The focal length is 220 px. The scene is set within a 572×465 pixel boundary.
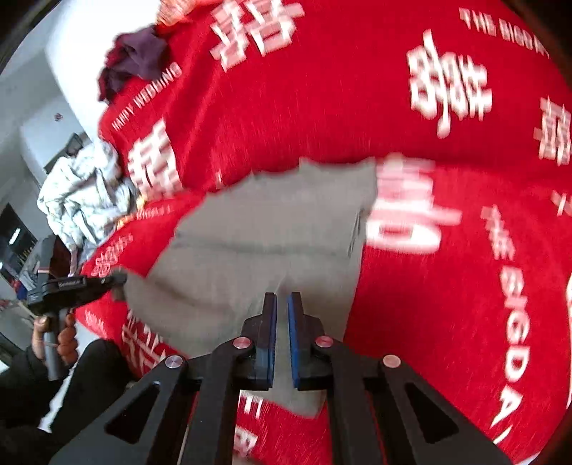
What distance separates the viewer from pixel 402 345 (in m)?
0.166

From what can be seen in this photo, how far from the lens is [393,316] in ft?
0.618

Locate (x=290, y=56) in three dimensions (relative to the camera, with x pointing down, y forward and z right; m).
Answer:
(-0.376, 0.323, 0.020)

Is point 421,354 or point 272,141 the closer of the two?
point 421,354

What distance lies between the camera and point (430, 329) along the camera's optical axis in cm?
16.3

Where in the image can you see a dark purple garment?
[136,61]

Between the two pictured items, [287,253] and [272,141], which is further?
[272,141]

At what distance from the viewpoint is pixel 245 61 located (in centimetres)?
36.1

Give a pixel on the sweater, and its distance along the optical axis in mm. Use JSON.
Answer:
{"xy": [267, 233], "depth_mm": 327}

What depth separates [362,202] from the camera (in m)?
0.306

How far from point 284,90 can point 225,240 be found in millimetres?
320

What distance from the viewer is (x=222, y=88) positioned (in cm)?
41.8

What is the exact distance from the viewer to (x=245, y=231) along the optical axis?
0.351 m

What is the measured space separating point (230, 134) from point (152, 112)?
37.6cm

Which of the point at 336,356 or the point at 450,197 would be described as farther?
the point at 450,197

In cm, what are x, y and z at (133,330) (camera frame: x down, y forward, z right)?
(16.5, 33.1, -28.2)

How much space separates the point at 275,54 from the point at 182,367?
0.510 metres

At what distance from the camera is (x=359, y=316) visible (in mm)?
203

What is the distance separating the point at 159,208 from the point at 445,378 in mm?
840
